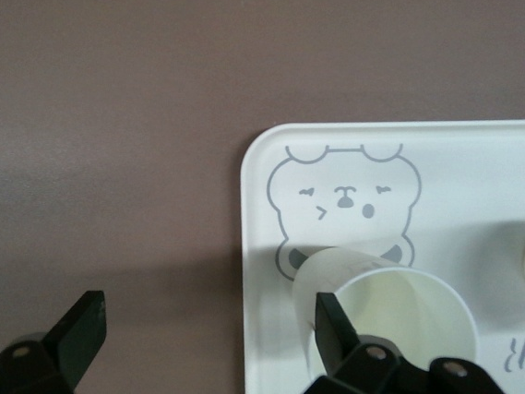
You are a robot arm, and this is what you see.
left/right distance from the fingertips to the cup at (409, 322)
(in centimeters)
Just about 11.2 cm right.
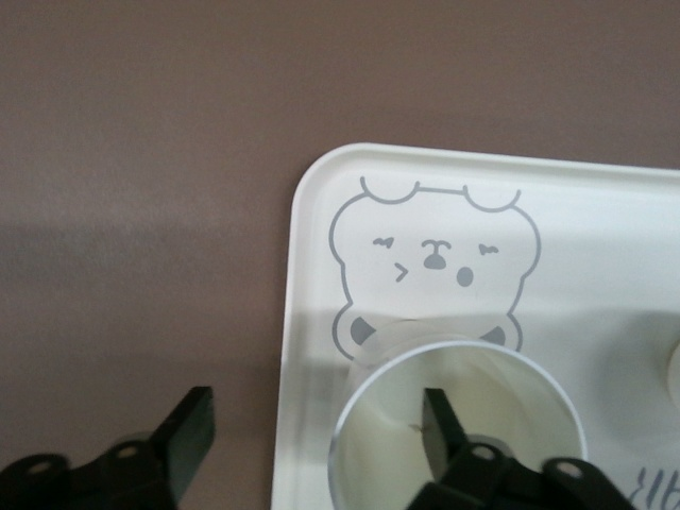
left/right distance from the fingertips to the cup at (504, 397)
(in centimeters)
Just about 7.5 cm right.
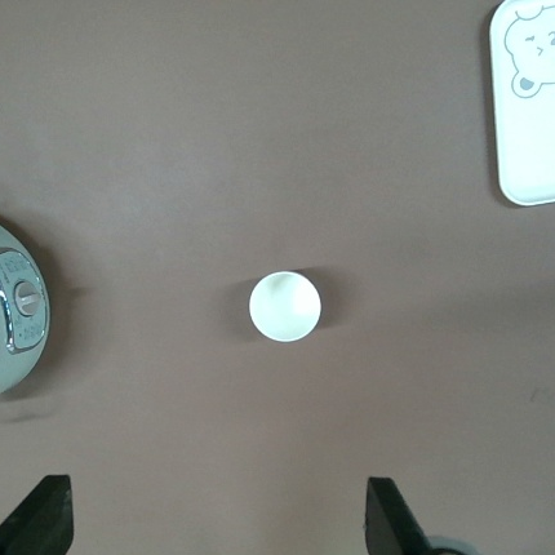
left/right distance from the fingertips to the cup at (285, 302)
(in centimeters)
Just about 5.0 cm right.
